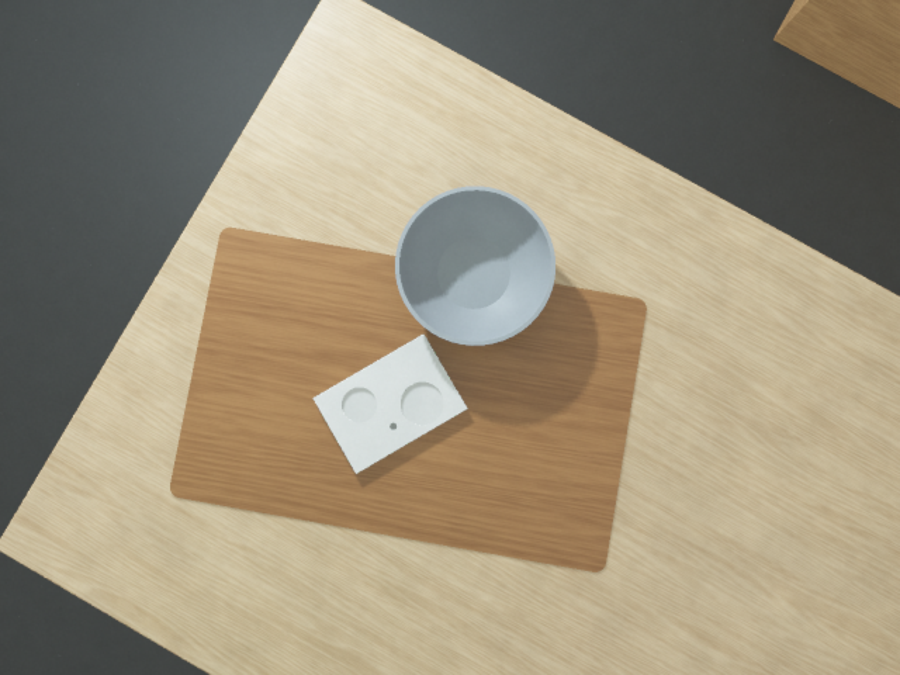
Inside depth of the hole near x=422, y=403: 4 mm
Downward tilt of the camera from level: 86 deg
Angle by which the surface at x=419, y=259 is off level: 41 deg
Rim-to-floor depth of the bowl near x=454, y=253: 57 mm
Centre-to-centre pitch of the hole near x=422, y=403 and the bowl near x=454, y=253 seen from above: 164 mm
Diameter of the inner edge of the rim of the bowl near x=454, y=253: 168 mm
